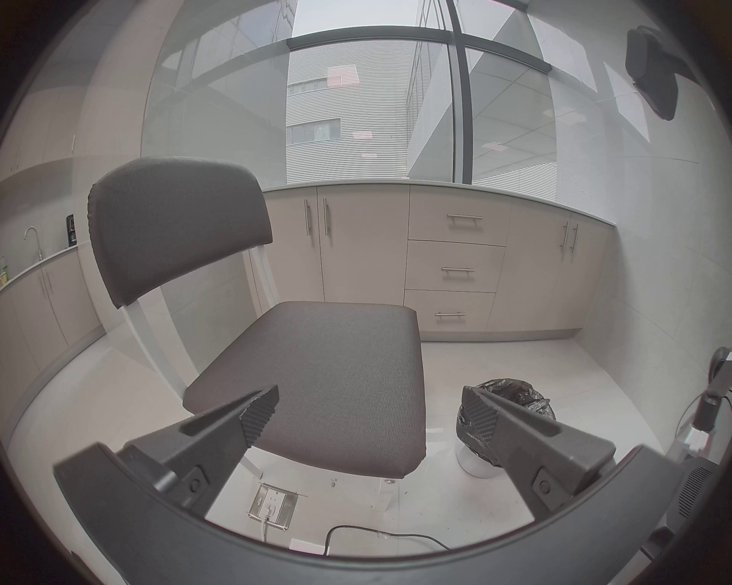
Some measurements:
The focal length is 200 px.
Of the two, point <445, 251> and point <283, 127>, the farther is point <283, 127>.
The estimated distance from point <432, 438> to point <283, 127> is 73 inches.
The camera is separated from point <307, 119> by 41 inches.
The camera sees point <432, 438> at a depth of 22 inches.
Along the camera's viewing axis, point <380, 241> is 32 inches out.
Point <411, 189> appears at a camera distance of 28 inches.
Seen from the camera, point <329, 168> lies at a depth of 46 inches.
